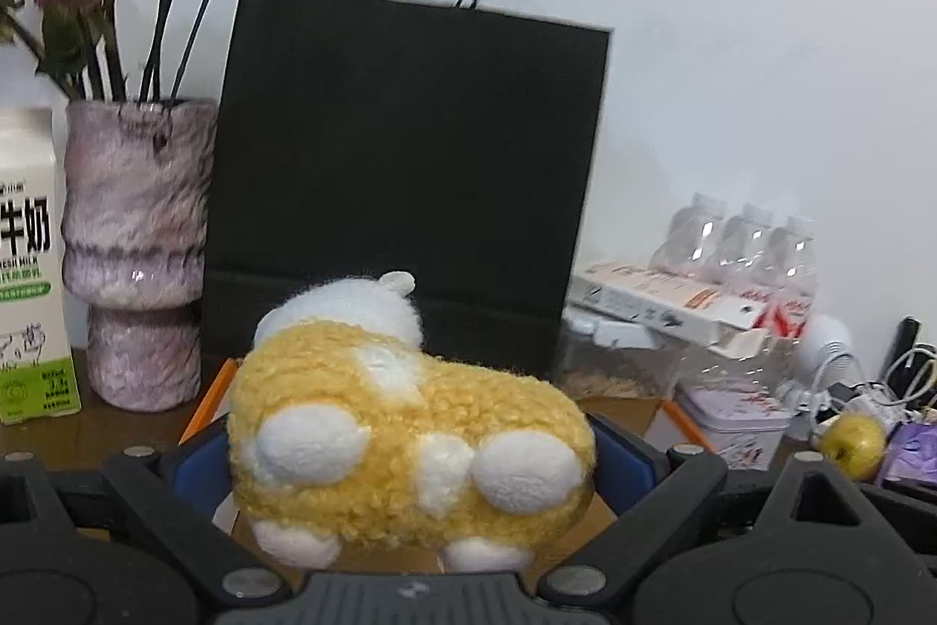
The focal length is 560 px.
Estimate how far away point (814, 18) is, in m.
0.421
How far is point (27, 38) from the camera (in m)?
0.290
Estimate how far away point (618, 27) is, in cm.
43.2
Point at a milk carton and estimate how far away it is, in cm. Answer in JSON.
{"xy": [11, 216], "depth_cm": 30.7}
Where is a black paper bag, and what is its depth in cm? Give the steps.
Pixel: (383, 136)
Endpoints: (215, 166), (581, 209)
Size in pixels = √((581 − 215)² + (209 − 166)²) = 369 px
Real size ≈ 24.8 cm
Distance = focal length × real size / size in pixels = 560 × 24.8 / 369 = 37.6 cm
